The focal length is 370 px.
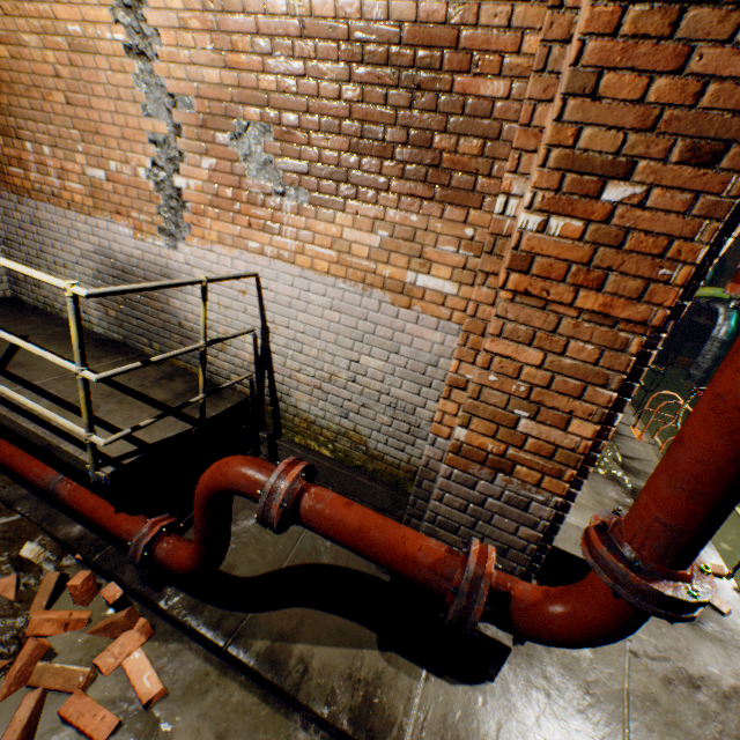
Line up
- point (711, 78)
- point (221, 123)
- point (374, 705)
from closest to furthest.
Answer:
point (711, 78) → point (374, 705) → point (221, 123)

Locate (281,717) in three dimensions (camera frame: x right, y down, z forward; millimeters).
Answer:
(-542, 2129, 2268)

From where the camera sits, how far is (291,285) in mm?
3064

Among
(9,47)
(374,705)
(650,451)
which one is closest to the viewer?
(374,705)

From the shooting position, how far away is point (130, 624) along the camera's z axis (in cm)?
246

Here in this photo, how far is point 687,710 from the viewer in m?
2.42

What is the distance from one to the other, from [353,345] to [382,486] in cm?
128

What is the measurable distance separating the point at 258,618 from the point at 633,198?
3.26 meters

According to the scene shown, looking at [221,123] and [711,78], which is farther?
[221,123]

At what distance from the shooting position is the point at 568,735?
2.31 metres

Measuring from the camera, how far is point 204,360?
2889 millimetres

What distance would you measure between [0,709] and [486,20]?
4442mm

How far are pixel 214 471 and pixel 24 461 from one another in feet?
7.06

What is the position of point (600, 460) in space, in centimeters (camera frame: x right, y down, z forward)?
(311, 122, 499)

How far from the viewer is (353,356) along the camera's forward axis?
121 inches

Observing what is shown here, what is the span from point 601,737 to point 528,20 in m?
4.04

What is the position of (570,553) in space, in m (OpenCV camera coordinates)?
(1.47, 1.34, 2.71)

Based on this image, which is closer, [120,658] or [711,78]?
[711,78]

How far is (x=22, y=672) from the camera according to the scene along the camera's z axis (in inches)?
85.5

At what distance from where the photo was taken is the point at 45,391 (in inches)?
123

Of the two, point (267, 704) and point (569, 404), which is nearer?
point (569, 404)

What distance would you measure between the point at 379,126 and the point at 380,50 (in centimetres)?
36

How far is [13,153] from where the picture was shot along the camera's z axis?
12.6 ft
